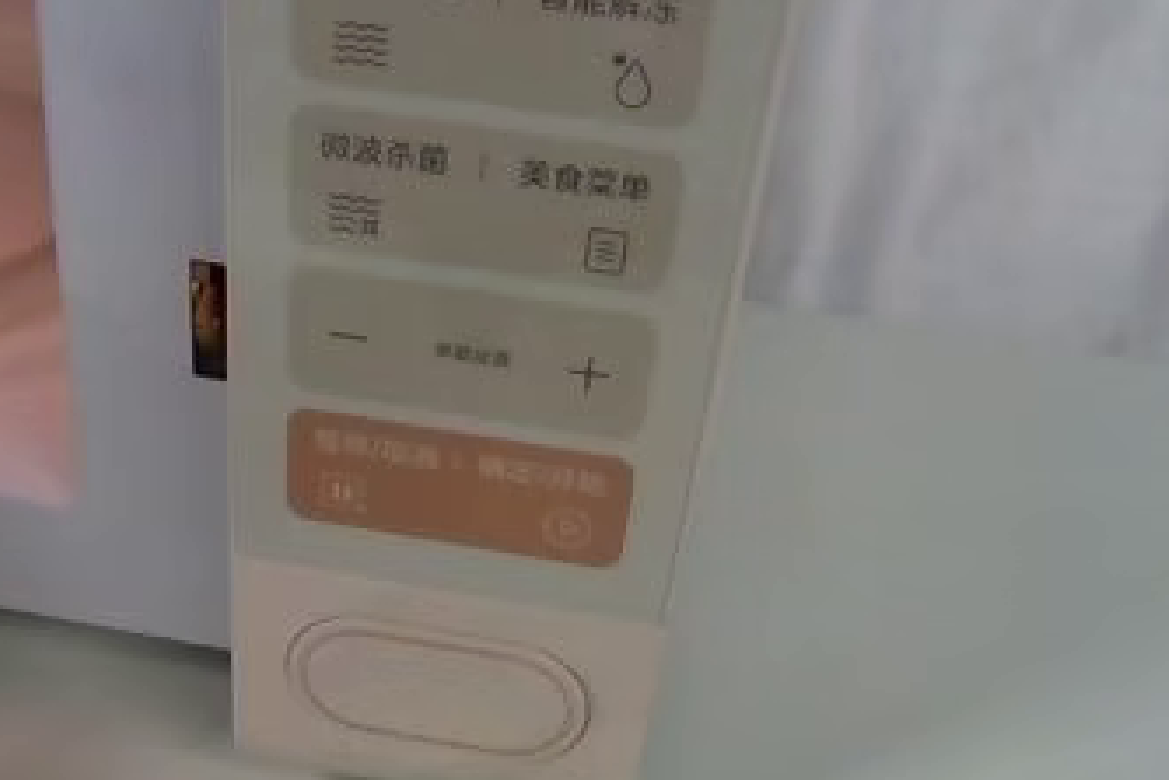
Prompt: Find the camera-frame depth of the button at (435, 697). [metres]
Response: roughly 0.26 m

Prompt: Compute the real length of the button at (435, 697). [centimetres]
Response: roughly 6 cm

